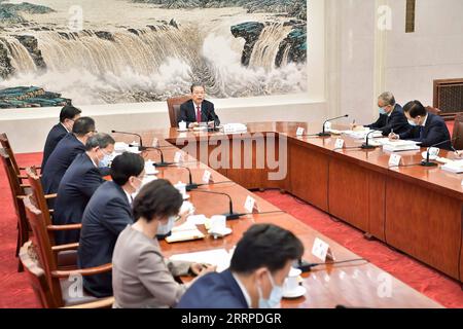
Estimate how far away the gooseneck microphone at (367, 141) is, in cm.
540.6
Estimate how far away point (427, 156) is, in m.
4.586
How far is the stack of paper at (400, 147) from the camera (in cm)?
518.0
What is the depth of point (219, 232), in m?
3.109
